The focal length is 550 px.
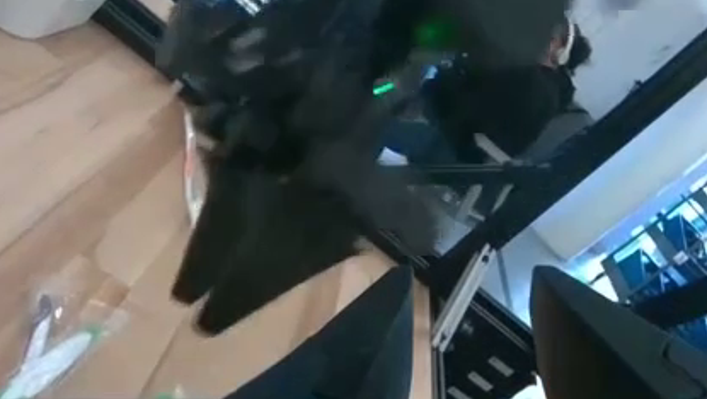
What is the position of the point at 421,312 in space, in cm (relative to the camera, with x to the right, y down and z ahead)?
(9.0, 14.7, 71.4)

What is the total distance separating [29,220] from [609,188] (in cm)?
458.9

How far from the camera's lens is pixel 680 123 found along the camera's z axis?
405.5cm

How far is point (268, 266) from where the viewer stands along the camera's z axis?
24.8 cm

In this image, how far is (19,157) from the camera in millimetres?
450

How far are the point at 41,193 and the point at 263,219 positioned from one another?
0.277m

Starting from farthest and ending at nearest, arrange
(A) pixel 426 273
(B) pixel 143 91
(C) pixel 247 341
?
(A) pixel 426 273 → (B) pixel 143 91 → (C) pixel 247 341

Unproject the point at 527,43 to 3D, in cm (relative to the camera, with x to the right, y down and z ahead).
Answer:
(6.9, -6.2, 21.0)

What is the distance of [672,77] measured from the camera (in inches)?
23.56

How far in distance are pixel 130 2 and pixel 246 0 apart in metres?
0.513

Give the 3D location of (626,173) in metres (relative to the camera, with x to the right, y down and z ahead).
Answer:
(2.249, -0.216, 4.287)

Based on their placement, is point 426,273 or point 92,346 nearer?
point 92,346

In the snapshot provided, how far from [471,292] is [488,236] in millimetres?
78

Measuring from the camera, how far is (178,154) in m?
0.588

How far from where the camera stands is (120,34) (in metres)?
0.656

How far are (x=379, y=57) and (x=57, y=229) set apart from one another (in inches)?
11.83

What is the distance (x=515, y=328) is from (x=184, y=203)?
52.4 cm

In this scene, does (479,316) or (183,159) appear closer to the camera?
(183,159)

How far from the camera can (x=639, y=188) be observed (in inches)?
167.58

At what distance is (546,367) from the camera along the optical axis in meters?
0.093

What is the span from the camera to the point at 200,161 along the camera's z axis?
1.970ft

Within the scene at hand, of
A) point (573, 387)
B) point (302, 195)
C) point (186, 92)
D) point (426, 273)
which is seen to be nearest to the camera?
point (573, 387)

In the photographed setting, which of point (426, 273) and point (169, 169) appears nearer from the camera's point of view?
point (169, 169)
